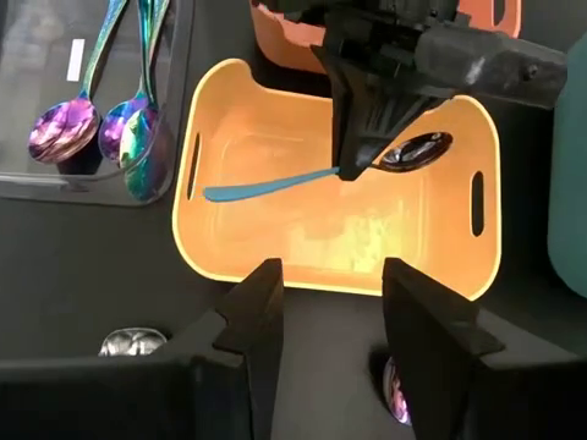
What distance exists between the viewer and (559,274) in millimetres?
322

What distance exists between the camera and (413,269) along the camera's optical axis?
0.10 metres

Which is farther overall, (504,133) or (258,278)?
(504,133)

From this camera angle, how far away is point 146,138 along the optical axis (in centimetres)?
28.8

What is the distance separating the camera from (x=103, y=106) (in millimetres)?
318

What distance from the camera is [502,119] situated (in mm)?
364

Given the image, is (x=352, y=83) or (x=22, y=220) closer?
(x=352, y=83)

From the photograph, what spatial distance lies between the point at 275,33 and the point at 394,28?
13.1 cm

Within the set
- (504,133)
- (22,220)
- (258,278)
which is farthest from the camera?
(504,133)

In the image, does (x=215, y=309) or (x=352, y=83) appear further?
(x=352, y=83)

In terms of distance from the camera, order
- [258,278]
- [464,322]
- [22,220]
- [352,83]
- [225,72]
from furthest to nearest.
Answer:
[22,220], [225,72], [352,83], [258,278], [464,322]

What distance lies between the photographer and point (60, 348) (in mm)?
278

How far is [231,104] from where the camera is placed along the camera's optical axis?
28.0cm

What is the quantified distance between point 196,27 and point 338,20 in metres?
0.18

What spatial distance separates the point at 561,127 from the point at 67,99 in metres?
0.41

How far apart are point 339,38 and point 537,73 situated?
112 millimetres

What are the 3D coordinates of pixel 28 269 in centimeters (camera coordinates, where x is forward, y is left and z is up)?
(28.6, 19.2, -3.6)

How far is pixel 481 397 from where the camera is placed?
0.200ft

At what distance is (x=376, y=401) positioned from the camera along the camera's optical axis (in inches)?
11.75

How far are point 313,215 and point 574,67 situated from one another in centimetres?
26.0

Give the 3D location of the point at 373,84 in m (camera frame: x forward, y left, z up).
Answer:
(0.209, -0.042, 0.071)

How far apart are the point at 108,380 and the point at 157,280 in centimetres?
27.6

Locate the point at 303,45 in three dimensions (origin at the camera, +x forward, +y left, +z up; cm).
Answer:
(30.0, -0.8, 13.1)
